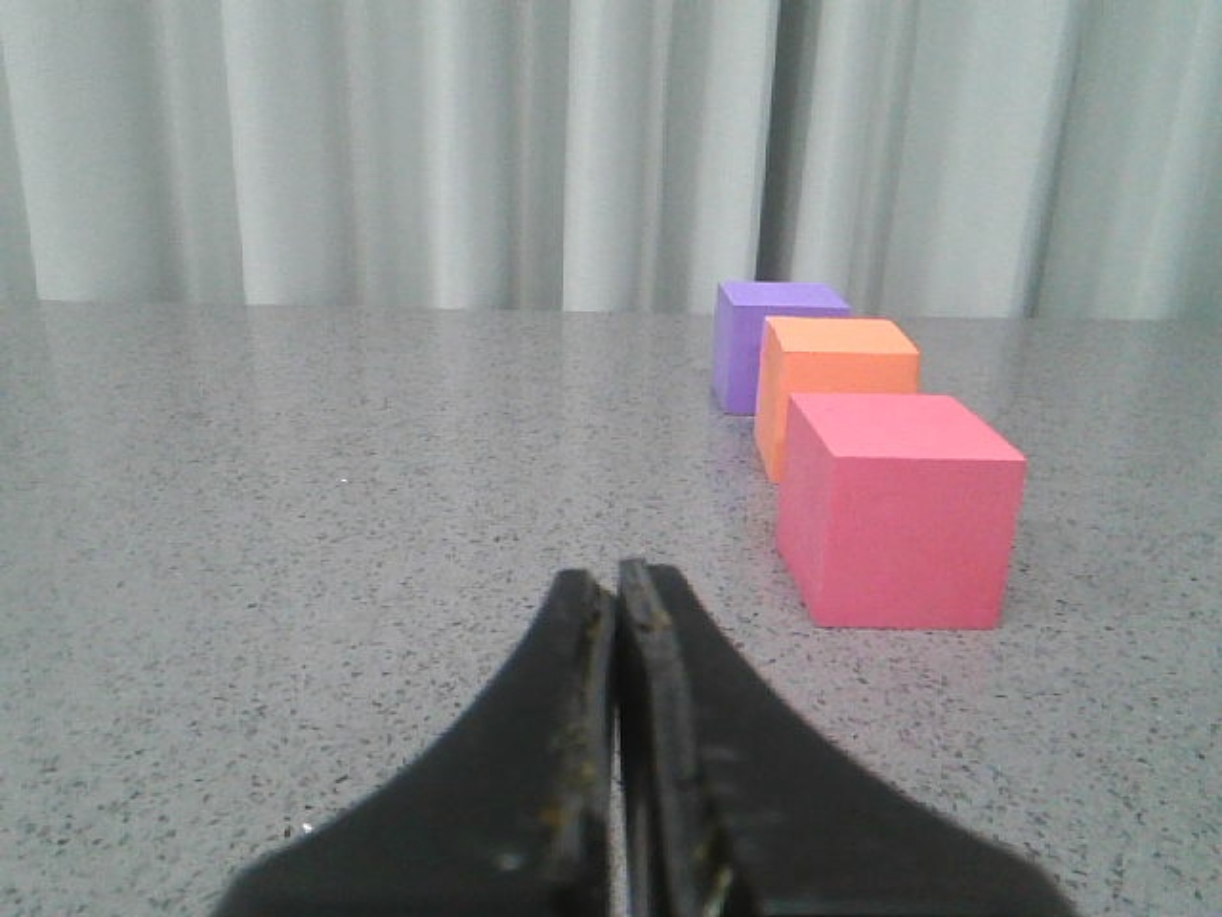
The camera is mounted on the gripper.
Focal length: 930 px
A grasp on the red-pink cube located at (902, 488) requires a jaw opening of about 3.2 in.
